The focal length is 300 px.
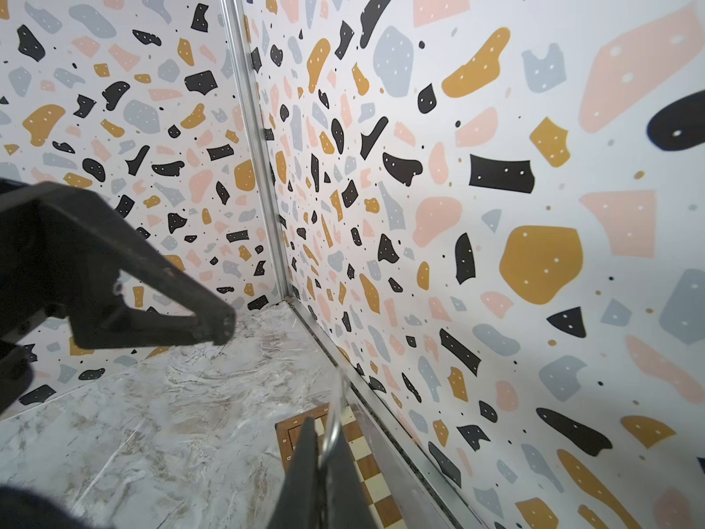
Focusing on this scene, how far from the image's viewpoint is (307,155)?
1.648 ft

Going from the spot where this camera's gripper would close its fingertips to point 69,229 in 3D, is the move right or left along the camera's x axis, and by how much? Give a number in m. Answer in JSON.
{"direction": "left", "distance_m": 0.085}

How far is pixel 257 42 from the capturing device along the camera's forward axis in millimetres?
519

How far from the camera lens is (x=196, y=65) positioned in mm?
540

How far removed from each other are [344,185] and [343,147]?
0.167 ft

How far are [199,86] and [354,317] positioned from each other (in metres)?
0.516

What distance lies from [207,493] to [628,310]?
19.94 inches

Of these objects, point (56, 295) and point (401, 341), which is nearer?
point (56, 295)

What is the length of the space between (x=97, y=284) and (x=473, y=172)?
0.884 ft

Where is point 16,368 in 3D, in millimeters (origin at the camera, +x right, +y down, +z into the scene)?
(-115, 33, 90)

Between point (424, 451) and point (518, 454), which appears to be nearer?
point (518, 454)

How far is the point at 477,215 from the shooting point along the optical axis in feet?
0.903

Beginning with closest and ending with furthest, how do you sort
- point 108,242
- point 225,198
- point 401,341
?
point 108,242 → point 401,341 → point 225,198

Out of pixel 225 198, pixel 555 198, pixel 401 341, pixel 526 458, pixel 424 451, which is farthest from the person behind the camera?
pixel 225 198

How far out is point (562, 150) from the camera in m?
0.211

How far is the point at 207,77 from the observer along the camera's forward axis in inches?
21.88

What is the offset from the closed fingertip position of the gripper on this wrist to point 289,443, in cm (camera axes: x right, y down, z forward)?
(-8.5, 19.3, 33.2)

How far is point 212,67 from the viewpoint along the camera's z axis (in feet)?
1.816

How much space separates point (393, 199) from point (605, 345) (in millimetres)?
221

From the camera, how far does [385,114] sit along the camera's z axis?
0.328 meters

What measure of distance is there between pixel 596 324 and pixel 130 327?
284mm

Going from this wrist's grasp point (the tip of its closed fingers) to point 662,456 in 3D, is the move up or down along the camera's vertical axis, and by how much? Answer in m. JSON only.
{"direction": "down", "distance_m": 0.067}

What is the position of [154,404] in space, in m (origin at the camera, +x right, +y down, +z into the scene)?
(-0.372, 0.244, 0.519)

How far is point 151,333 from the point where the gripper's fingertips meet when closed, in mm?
84

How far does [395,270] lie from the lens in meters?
0.398

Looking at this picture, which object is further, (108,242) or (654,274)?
(654,274)

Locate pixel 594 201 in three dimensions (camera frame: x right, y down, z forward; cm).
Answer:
(15.2, -3.7, 20.5)
